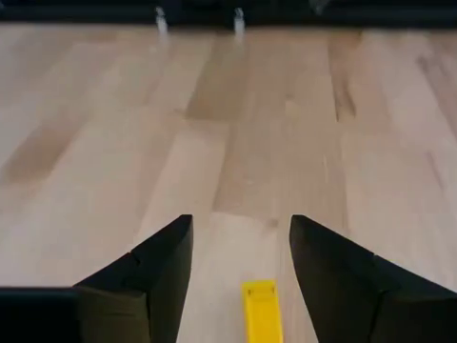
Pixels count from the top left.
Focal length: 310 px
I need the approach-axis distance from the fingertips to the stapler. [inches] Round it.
1

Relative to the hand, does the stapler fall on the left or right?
right

